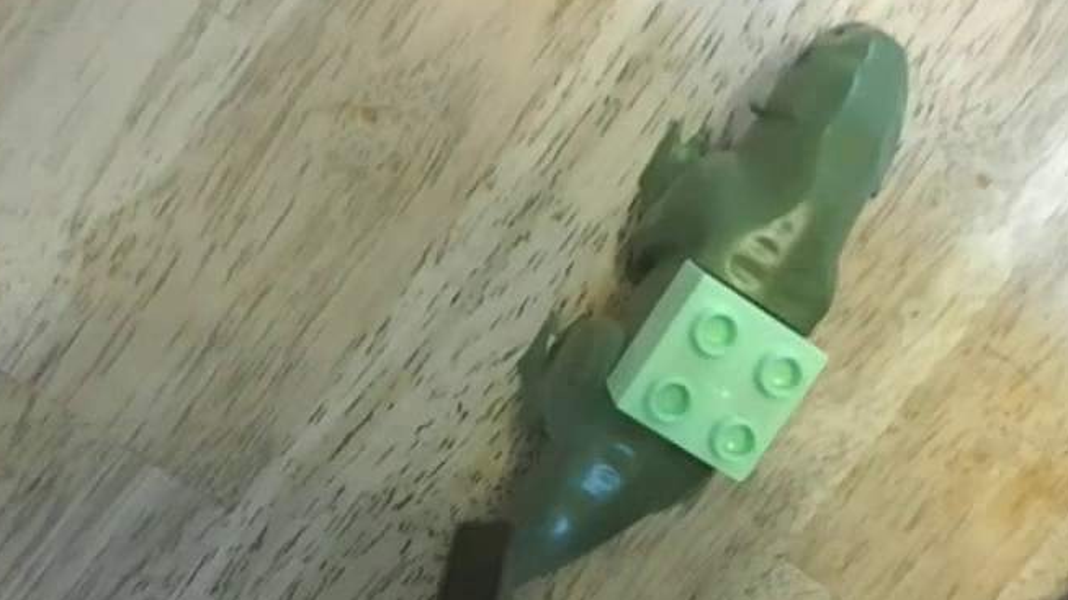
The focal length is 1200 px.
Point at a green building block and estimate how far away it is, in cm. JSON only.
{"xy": [718, 371], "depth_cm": 23.9}
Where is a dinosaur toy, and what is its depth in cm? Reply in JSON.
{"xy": [779, 193], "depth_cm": 25.0}
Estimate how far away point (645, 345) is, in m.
0.244
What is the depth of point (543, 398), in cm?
28.1
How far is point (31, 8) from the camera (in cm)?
26.5
